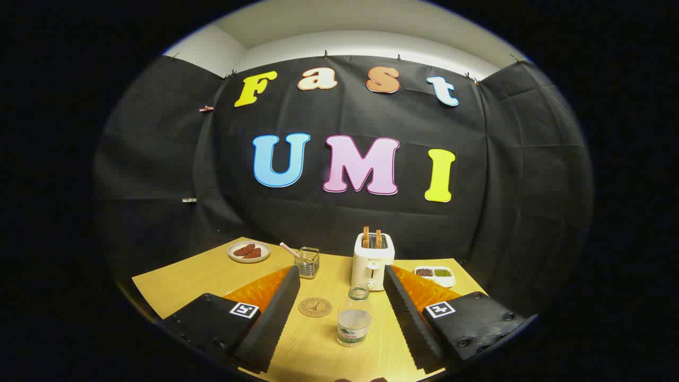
The depth at the spot at pixel (x=477, y=225) is 75.8 centimeters.
From the lens, the spot at pixel (x=230, y=211) is about 89.8 centimeters away.
Of the spot at pixel (x=251, y=266) and the spot at pixel (x=244, y=125), the lower depth value goes to the spot at pixel (x=251, y=266).
The spot at pixel (x=441, y=83) and the spot at pixel (x=423, y=285) sit about 123.7 centimeters from each other.
The depth at the spot at pixel (x=423, y=285) is 10.0 centimeters.
Seen from the camera, the spot at pixel (x=441, y=83) lies at a depth of 72.6 centimeters.
